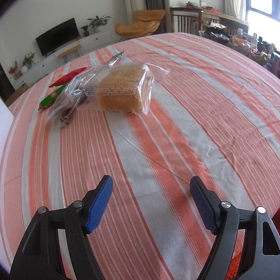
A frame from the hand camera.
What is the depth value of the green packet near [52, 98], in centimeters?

Approximately 24.9cm.

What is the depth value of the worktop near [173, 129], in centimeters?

Approximately 16.2cm.

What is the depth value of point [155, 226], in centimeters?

Approximately 10.4cm.

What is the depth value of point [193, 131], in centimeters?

Approximately 15.5cm.

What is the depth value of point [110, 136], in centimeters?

Approximately 17.2cm.

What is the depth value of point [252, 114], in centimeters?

Approximately 15.3cm.

